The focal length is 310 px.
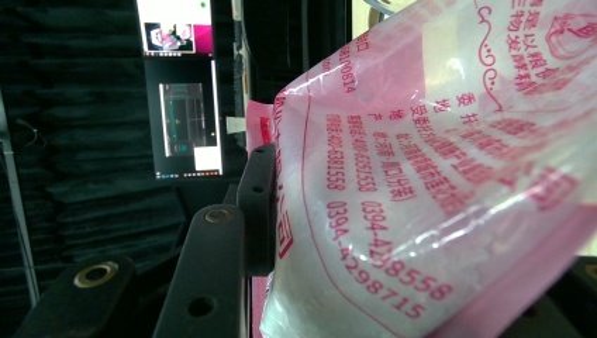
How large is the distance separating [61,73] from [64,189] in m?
0.811

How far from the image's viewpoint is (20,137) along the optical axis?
208.2 centimetres

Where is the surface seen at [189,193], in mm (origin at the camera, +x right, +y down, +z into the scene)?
(-787, 175, 2202)

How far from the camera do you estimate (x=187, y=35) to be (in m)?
1.812

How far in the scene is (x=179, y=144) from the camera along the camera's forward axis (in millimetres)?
1919

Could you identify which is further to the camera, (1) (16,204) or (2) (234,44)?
(1) (16,204)

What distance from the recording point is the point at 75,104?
2096mm

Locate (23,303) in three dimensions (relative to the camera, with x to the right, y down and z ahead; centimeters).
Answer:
(-211.4, 102.9, 233.5)

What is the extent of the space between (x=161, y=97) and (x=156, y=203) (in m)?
0.876

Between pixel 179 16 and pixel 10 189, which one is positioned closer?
pixel 179 16

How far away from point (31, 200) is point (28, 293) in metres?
0.754

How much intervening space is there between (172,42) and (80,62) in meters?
0.762

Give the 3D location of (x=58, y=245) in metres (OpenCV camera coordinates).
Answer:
(-1.803, 0.573, 2.275)

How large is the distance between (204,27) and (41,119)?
133.1 centimetres

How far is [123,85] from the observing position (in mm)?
2120

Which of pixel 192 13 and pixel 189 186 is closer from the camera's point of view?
pixel 192 13

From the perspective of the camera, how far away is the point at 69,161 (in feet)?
7.113

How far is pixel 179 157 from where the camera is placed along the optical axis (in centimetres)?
193.3

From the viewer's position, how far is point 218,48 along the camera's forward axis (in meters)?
1.865

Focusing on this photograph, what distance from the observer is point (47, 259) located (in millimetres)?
2285

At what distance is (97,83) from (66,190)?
81.3cm
